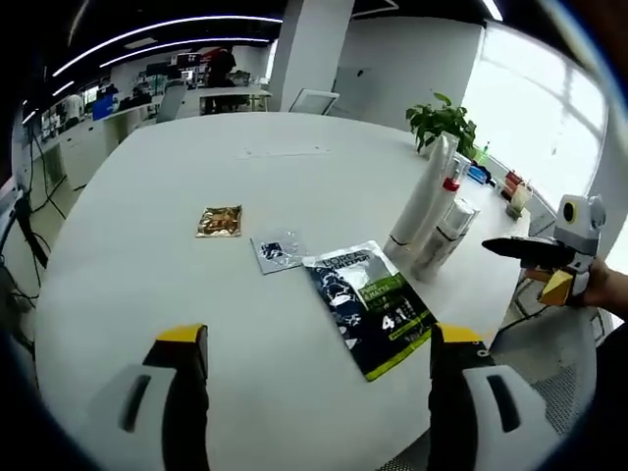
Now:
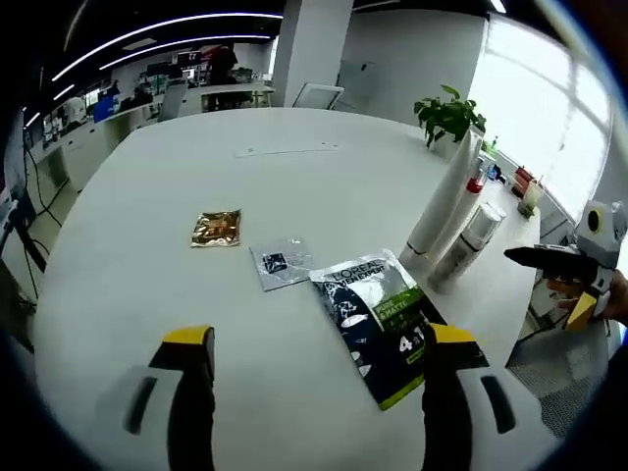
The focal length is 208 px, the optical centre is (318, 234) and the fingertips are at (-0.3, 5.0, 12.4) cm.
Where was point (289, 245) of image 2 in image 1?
[285, 236]
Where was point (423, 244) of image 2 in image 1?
[404, 236]
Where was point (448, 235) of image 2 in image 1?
[428, 229]
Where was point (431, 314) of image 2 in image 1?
[413, 299]
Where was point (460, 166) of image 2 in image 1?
[435, 166]
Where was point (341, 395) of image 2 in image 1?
[330, 366]
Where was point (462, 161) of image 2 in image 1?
[437, 162]
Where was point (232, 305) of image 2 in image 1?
[233, 287]
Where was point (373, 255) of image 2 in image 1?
[360, 246]
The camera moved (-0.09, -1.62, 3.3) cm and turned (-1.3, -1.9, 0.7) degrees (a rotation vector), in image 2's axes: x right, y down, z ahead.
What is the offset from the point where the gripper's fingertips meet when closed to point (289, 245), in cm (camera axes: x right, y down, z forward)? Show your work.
Same point in image 1: (285, 236)
Lens distortion: small
Without the rotation = (285, 236) rotated by (1.3, 1.9, -0.7) degrees = (292, 232)
Shift in y = 232 − 245 = -13 px
Pixels from centre = 232 − 234 = -2 px
Depth = (focal length × move down − pixels from centre × move ahead) / shift = (208 × (-1.62) − (-2) × 3.3) / (-13) = (-336.96 − (-6.6)) / (-13) = -330.36 / (-13) = 25.4 cm
Right of the camera = (x − centre x) × depth / focal length = (289 − 318) × 25.4 / 208 = -3.5 cm
Down from the camera = (y − centre y) × depth / focal length = (245 − 234) × 25.4 / 208 = 1.3 cm
From the fingertips = (right, down, depth) − fingertips = (-3.5, 1.3, 25.4) − (-0.3, 5.0, 12.4) = (-3.2, -3.7, 13.0) cm
If I closed now, would that point be between the fingertips? no
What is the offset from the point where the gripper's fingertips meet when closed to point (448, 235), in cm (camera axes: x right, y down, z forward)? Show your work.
Same point in image 1: (428, 229)
Lens distortion: too large to triangulate
Depth ≈ 22.2 cm
Right of the camera ≈ 16.2 cm
Down from the camera ≈ 0.2 cm
From the fingertips = (right, down, depth) − fingertips = (16.2, 0.2, 22.2) − (-0.3, 5.0, 12.4) = (16.5, -4.8, 9.8) cm
If I closed now, would that point be between the fingertips? no
